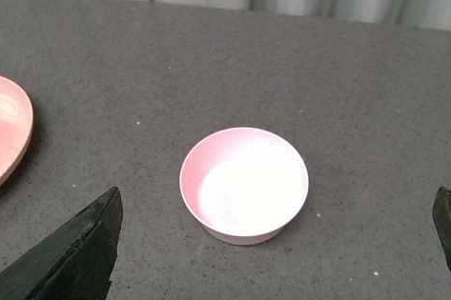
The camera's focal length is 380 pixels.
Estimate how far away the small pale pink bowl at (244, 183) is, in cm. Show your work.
True span ≈ 11.7 cm
Edge pixels: (201, 140), (285, 224)
Span in the image = √((285 - 201)² + (224 - 140)²) = 119 px
Distance = focal length × true span / span in the image = 380 × 11.7 / 119 = 37.4 cm
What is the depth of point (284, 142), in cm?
38.8
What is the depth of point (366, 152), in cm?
43.7
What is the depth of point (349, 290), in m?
0.330
